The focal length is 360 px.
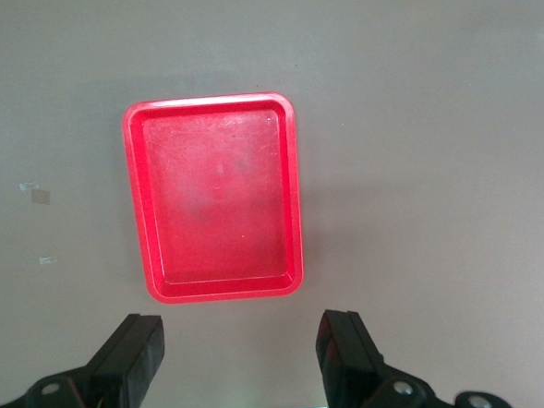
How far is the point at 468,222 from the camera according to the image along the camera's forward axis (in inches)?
24.33

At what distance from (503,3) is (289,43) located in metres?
0.33

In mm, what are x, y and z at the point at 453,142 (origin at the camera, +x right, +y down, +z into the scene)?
(298, -101, 588)

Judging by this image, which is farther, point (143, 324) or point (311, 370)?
point (311, 370)

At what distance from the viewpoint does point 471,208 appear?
612 mm

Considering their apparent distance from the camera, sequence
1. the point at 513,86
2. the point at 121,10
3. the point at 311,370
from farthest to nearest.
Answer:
1. the point at 311,370
2. the point at 513,86
3. the point at 121,10

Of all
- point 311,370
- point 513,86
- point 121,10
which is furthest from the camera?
point 311,370

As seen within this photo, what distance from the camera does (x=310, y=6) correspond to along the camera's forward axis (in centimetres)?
53.8

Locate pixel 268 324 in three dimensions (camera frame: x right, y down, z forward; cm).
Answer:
(-0.7, 22.0, 64.9)

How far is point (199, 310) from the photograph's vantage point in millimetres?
639

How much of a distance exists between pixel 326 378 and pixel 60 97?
0.58 meters

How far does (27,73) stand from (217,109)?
301 mm

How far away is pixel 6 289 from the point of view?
62.1 centimetres

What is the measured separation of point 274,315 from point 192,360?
179mm

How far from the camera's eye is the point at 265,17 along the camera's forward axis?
1.771 ft

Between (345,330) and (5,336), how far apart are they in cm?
71.2

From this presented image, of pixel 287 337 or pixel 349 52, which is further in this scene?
pixel 287 337

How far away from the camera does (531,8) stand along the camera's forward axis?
548 millimetres

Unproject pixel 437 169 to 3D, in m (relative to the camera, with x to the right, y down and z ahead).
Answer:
(0.275, -0.058, 0.596)

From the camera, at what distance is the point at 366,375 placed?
0.544 feet

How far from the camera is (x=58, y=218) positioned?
596 millimetres

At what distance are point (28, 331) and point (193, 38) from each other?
59.5 centimetres
